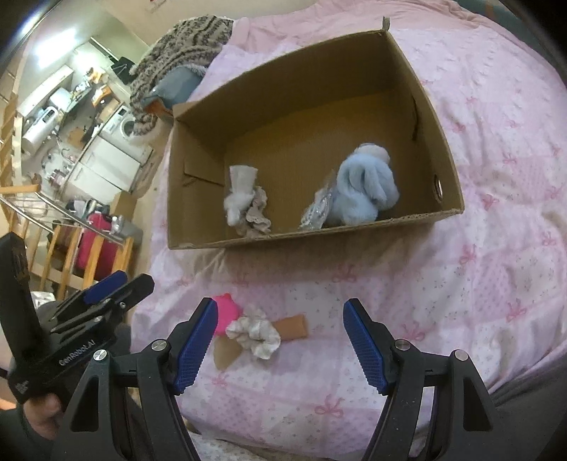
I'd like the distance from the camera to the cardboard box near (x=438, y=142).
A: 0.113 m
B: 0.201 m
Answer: A
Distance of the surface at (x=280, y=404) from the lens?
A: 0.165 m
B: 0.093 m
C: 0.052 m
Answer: A
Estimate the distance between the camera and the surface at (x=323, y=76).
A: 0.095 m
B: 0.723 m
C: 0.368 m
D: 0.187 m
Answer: D
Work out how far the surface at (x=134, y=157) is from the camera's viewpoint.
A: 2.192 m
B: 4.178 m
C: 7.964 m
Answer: A
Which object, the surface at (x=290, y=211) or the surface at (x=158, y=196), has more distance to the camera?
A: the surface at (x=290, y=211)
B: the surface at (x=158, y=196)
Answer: B
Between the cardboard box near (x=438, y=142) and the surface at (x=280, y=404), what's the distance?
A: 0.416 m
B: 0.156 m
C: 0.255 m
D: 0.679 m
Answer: C
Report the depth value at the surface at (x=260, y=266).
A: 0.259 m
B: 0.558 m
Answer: A
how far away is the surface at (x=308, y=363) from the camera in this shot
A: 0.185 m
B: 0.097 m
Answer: A
